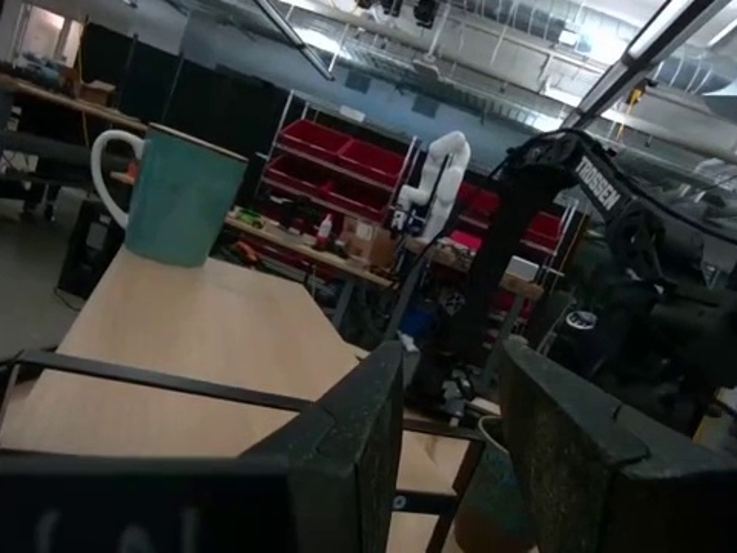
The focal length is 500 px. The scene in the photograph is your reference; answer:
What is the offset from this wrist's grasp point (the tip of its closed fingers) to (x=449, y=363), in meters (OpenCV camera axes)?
(0.107, 0.115, 0.659)

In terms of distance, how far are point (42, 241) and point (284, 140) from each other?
6.184 ft

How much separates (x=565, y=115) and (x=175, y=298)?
4692 mm

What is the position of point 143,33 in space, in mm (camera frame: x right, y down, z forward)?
(-1988, -2164, 4593)

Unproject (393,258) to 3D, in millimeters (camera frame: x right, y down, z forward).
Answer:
(166, -110, 3142)

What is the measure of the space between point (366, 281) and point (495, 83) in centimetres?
261.3

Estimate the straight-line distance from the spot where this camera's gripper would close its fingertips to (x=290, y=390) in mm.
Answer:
205

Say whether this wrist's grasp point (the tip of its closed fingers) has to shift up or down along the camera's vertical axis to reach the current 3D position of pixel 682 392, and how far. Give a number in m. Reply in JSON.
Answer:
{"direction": "down", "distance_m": 0.077}

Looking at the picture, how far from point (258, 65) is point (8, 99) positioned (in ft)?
6.88

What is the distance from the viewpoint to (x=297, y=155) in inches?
157.50

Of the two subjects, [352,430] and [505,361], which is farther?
[505,361]

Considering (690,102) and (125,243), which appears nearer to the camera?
(125,243)

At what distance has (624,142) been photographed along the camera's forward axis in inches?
170.61

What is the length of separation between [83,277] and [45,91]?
1.37 m

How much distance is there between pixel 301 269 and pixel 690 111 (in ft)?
11.03

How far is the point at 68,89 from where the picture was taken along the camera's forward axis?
374.4 cm

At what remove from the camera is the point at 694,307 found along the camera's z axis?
1.273ft

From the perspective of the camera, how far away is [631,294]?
0.44 meters

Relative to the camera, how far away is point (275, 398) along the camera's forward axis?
21.1 centimetres

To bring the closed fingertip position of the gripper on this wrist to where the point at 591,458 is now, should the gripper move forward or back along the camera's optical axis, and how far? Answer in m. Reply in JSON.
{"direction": "back", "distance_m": 0.046}

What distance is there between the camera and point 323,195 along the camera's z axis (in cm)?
385.2

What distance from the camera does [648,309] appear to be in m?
0.42

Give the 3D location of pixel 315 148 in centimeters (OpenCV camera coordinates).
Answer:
(-40.8, -100.8, 397.4)

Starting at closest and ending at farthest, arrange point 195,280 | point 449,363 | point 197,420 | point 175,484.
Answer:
point 175,484, point 197,420, point 195,280, point 449,363

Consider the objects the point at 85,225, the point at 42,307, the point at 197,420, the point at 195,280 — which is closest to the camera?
the point at 197,420

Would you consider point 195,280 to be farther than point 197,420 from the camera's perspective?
Yes

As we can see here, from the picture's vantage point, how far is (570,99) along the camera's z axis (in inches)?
165.78
